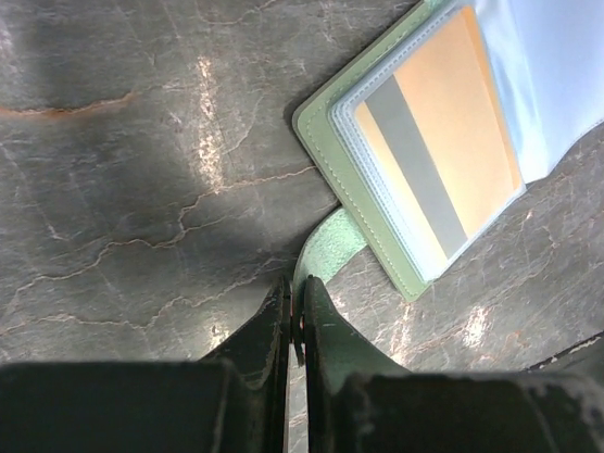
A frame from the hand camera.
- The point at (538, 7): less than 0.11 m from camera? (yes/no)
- No.
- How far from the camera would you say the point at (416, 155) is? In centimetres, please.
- It's about 14.9 cm away.
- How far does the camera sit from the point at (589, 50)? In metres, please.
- That's 0.171 m.
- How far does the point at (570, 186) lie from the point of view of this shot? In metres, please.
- About 0.227 m from the camera.
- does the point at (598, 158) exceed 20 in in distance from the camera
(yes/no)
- No.
